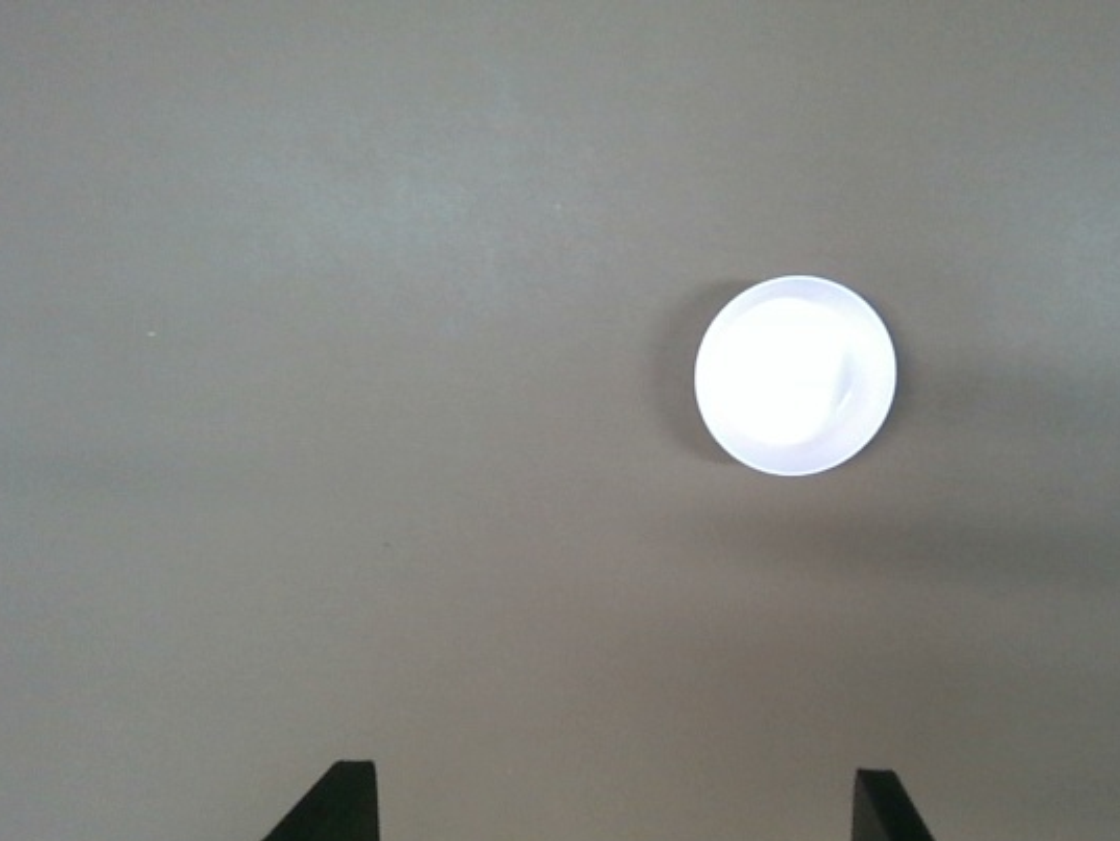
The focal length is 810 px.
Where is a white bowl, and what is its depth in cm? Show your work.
Pixel: (797, 364)
Edges: (724, 447), (867, 303)
Apparent size = √((867 − 724)² + (447 − 303)²) = 203 px
Real size ≈ 12.3 cm
Distance from the camera = focal length × real size ÷ apparent size = 810 × 12.3 ÷ 203 = 49.1 cm
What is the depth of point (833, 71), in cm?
47.8
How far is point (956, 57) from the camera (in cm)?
47.3
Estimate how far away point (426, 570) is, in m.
0.566
